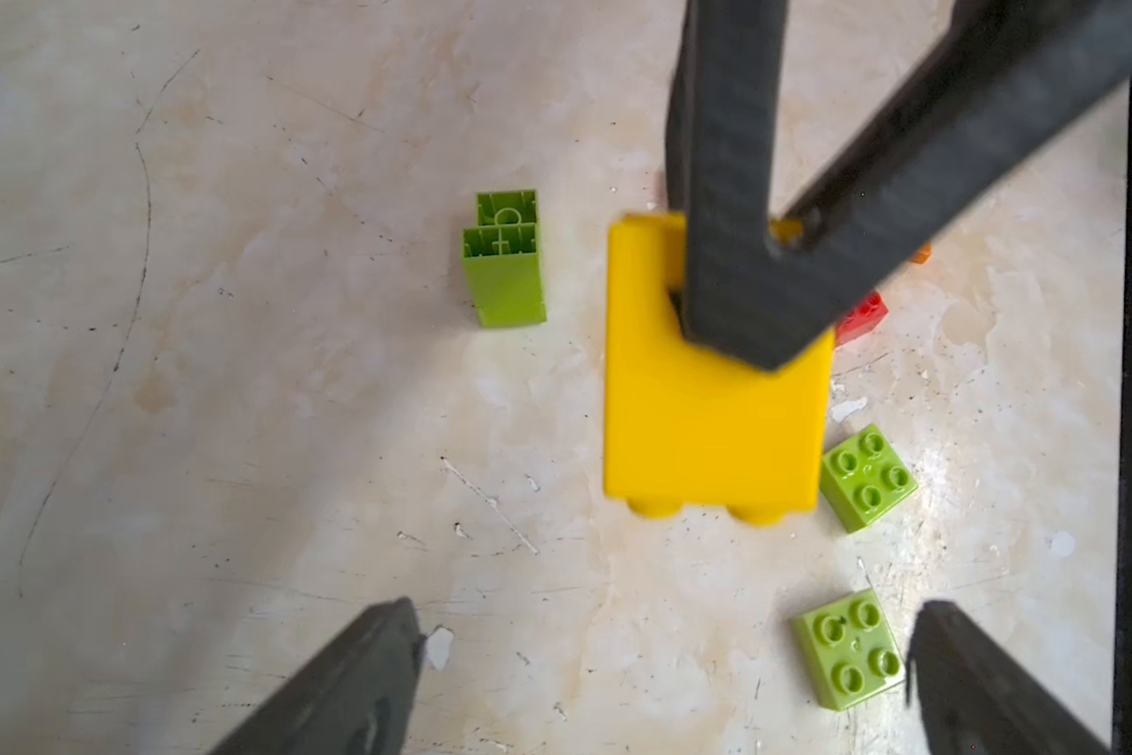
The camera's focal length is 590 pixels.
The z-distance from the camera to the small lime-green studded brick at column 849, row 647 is 226 mm.
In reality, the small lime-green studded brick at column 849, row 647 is 35 mm wide.
